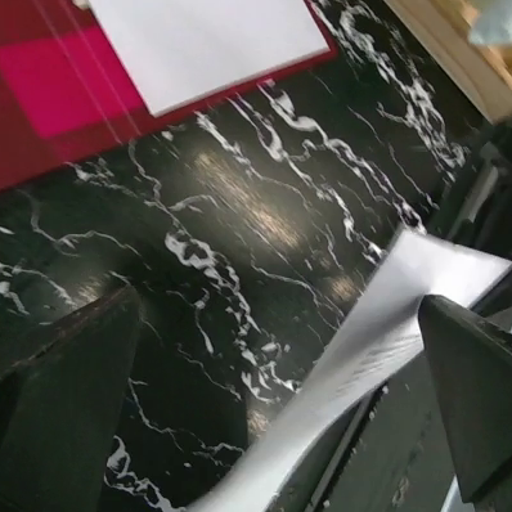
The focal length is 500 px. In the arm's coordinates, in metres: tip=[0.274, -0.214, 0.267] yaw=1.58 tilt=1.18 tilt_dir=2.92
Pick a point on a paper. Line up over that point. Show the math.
Paper: at (200, 8)
Spot straight below the gripper: (117, 341)
Offset right in the picture ≈ 0.041 m
Offset up in the picture ≈ 0.293 m
Picture right, in the arm's axes = (cos(yaw), sin(yaw)) = (cos(1.58), sin(1.58)) = (-0.009, 1.000)
Picture up, in the arm's axes = (-sin(yaw), cos(yaw)) = (-1.000, -0.009)
Move = offset right × picture right + offset up × picture up = 0.041 × (-0.009, 1.000) + 0.293 × (-1.000, -0.009) = (-0.293, 0.038) m
New position = tip + move = (0.274, -0.214) + (-0.293, 0.038) = (-0.019, -0.176) m
Distance to move = √((-0.293)² + 0.038²) = 0.295 m
Lined up before the move (within 0.02 m)? 0.295 ≥ 0.02, so no
